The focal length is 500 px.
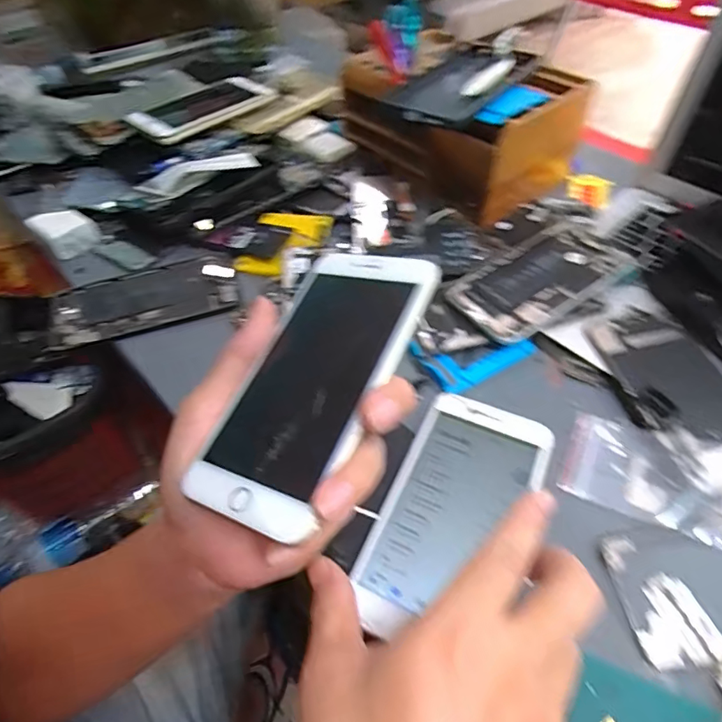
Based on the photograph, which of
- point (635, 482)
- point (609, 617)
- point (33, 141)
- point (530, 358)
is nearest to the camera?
point (609, 617)

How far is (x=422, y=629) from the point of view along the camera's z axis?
0.195 metres

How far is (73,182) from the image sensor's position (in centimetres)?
54.0

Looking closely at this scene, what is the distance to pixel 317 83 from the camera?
2.085 ft

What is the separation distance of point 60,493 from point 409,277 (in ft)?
3.089

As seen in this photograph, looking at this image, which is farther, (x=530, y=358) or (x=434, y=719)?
(x=530, y=358)

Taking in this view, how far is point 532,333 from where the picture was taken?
385 millimetres

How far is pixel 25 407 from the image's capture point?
2.725 ft

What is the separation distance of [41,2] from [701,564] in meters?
1.261

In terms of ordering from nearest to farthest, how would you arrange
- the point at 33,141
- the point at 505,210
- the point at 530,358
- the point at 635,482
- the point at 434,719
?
the point at 434,719, the point at 635,482, the point at 530,358, the point at 505,210, the point at 33,141

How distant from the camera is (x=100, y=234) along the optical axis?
497 mm

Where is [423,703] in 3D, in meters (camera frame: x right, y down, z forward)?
(0.022, 0.119, 0.174)

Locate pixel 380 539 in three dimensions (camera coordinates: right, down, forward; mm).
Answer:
(11, 99, 278)

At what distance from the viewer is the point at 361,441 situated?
22.1cm

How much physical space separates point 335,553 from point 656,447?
0.703ft

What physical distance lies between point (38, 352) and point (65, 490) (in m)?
0.268

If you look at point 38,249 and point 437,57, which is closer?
point 437,57

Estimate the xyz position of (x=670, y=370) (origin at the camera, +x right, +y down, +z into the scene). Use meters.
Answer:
(0.216, 0.007, 0.352)

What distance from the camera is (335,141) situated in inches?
22.27

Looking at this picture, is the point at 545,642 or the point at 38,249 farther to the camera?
the point at 38,249

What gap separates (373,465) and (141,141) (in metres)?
0.490

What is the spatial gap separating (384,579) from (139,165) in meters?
0.486

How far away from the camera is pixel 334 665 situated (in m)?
0.203
